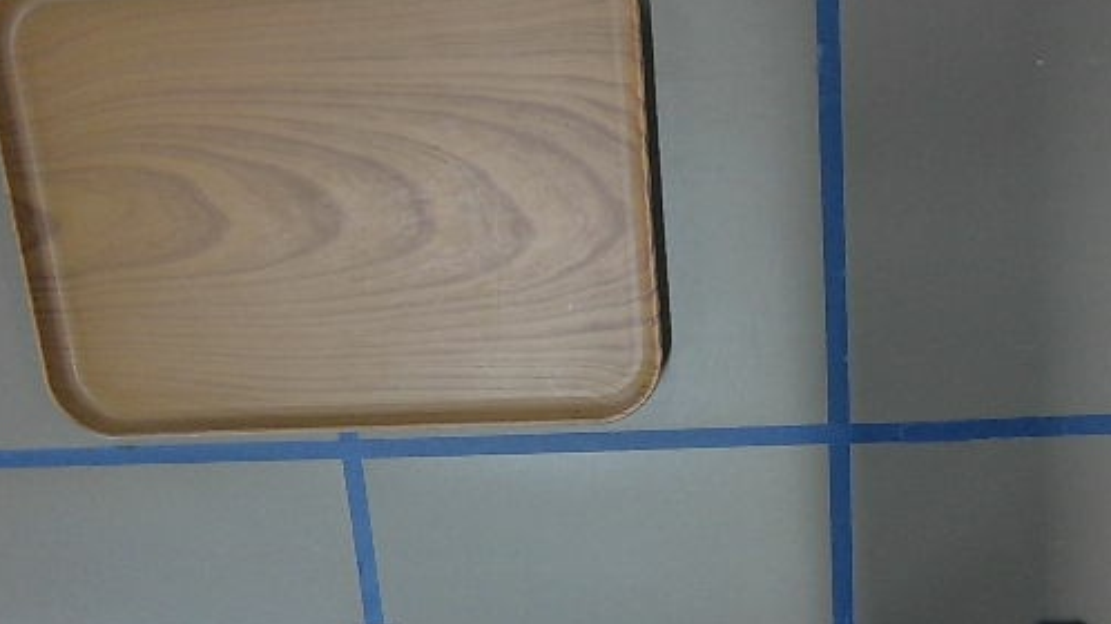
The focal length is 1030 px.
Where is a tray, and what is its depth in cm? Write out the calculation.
Position in the image: (333, 192)
Endpoints: (16, 224), (648, 172)
Size in the image = sqrt((648 - 16)^2 + (224 - 172)^2) = 634 px
Actual size ≈ 30.7 cm
Depth = focal length * actual size / size in the image = 1030 * 30.7 / 634 = 49.9 cm
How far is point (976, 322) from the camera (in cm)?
46.9
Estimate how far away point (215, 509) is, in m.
0.531
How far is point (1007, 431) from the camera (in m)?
0.480
